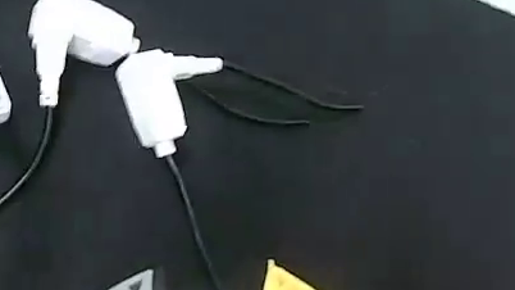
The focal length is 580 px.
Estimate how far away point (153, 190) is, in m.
0.335
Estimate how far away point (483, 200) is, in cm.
45.9
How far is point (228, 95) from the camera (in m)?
0.372
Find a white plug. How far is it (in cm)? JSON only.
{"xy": [149, 75], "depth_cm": 31.7}
